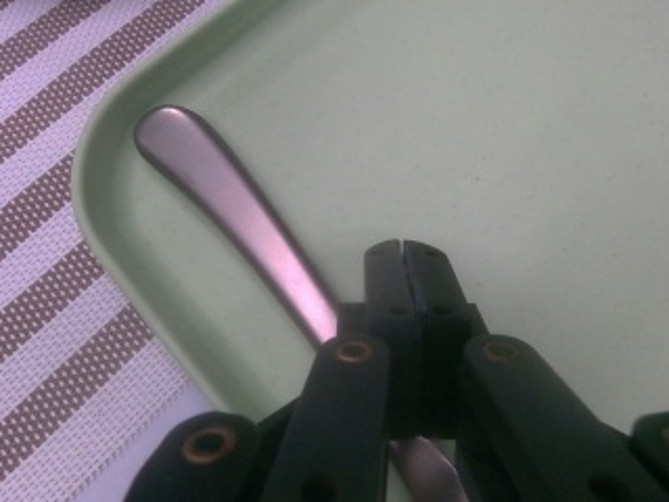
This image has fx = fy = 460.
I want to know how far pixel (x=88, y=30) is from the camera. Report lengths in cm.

14.3 cm

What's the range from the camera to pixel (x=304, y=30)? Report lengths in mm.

133 mm

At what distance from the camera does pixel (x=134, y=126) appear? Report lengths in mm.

127 mm

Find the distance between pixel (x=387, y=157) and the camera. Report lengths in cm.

12.3 cm

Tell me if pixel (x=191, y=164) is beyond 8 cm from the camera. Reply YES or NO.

YES

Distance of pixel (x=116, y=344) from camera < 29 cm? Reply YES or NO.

YES

